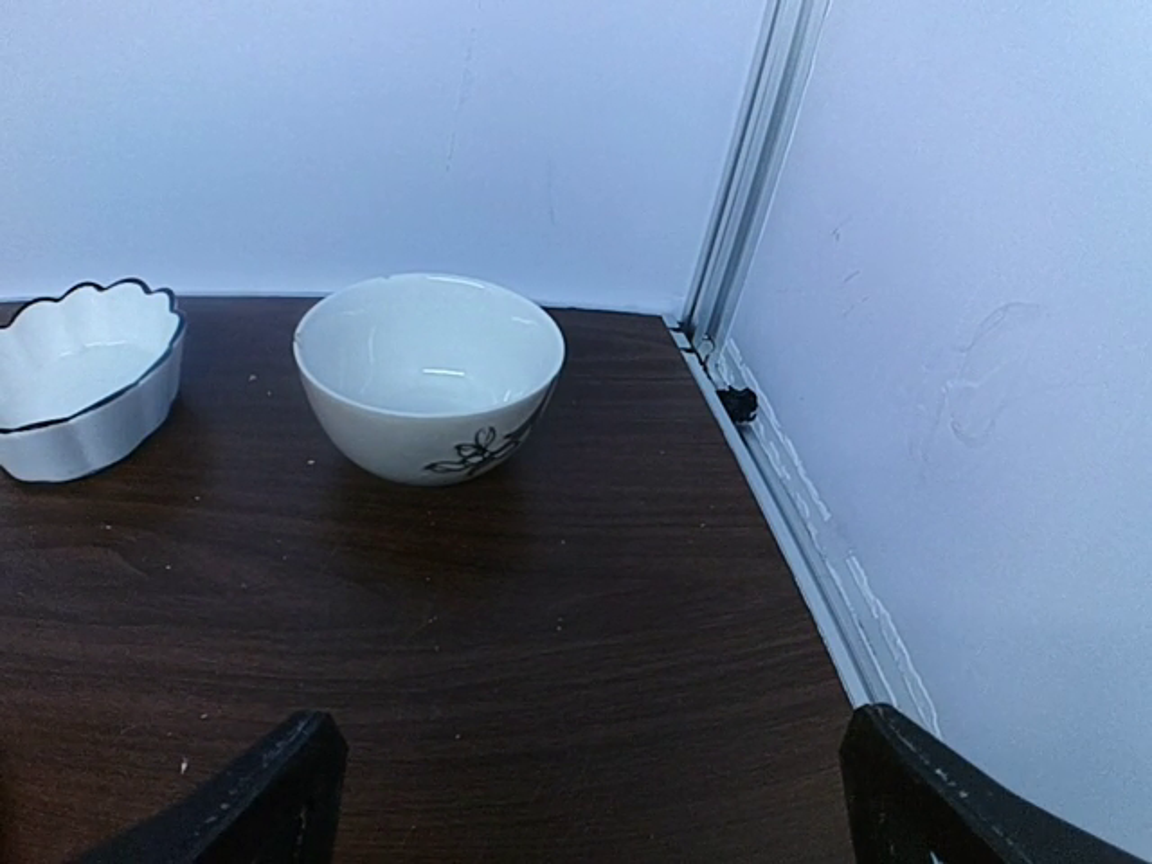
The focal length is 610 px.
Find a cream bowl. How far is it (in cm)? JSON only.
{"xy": [429, 369], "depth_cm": 30.2}
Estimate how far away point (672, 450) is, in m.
0.327
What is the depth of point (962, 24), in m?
0.219
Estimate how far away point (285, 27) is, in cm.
30.1
